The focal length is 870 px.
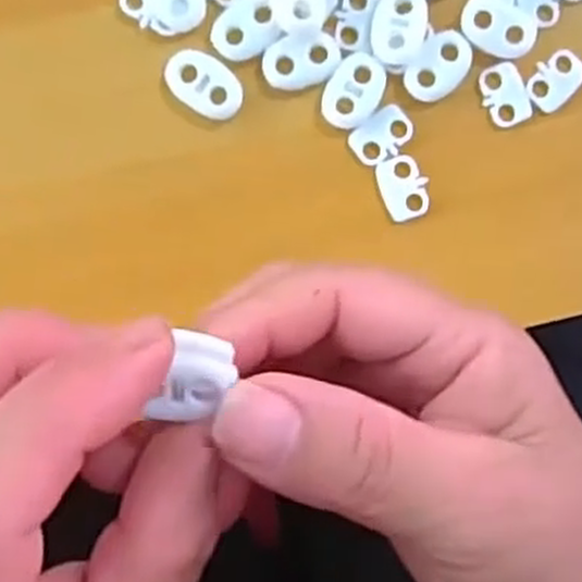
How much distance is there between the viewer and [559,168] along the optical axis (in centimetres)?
24.9

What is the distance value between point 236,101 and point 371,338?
9.8cm

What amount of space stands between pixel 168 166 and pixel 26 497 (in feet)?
0.43

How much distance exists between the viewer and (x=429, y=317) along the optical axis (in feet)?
0.61

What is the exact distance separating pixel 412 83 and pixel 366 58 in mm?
15

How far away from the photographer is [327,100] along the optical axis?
24.8cm

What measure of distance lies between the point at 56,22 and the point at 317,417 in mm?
151

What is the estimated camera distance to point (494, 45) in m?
0.24

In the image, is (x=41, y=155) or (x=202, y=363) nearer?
(x=202, y=363)

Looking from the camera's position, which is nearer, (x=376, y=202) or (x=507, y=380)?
(x=507, y=380)

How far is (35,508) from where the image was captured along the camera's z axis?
0.14 metres

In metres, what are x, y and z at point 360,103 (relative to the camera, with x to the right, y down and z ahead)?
(0.021, -0.054, 0.247)

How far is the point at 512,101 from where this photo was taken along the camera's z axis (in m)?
0.25

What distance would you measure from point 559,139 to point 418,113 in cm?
4.3

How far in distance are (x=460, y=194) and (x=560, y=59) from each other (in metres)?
0.05

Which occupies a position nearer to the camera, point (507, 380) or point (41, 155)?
point (507, 380)

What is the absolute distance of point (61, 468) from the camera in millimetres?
147

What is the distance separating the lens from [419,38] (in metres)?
0.24

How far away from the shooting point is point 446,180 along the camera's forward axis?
251 mm

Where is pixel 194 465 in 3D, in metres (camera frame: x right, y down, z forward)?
(-0.017, 0.033, 0.173)

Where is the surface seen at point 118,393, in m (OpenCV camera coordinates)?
(-0.028, 0.017, 0.152)
